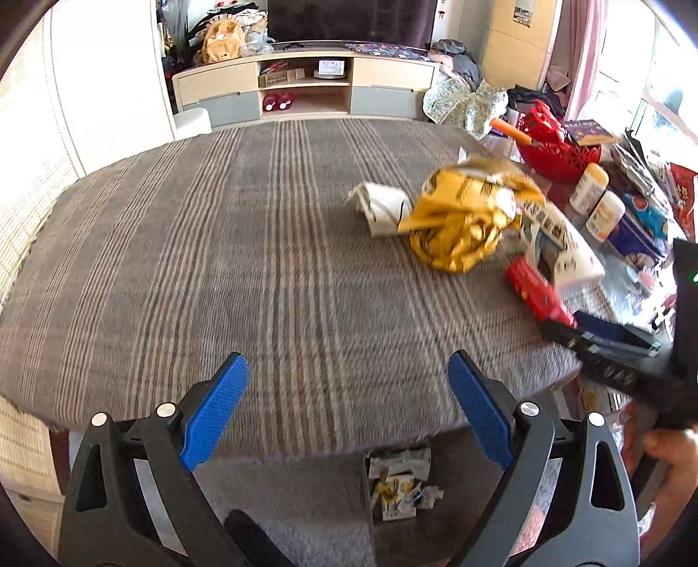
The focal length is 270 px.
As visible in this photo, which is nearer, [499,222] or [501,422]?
[501,422]

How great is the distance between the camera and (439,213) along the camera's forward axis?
0.670ft

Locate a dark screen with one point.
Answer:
(349, 17)

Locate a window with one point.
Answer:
(632, 65)

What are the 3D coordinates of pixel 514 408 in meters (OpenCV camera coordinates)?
(0.054, 0.042, 0.068)

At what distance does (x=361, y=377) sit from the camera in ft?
0.593

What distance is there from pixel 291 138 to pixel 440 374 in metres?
0.416

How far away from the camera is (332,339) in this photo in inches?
7.77

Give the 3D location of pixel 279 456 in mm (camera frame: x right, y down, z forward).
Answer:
(-47, 118, 148)

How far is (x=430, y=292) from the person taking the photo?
229mm

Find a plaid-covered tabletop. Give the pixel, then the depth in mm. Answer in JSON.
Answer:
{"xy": [217, 261], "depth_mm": 235}

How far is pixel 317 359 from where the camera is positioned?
0.187 metres

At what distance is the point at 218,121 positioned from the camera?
120.7cm

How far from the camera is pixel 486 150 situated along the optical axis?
44.1 centimetres

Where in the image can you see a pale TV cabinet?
(305, 87)

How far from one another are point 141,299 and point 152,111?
999 mm

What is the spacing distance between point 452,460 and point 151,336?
0.551 metres

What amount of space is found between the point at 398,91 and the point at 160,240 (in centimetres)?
151.0

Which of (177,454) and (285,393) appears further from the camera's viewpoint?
(285,393)

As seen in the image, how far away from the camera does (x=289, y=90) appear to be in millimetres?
1326

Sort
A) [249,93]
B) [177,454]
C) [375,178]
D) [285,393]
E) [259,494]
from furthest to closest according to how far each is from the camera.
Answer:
[249,93] > [259,494] > [375,178] > [285,393] > [177,454]
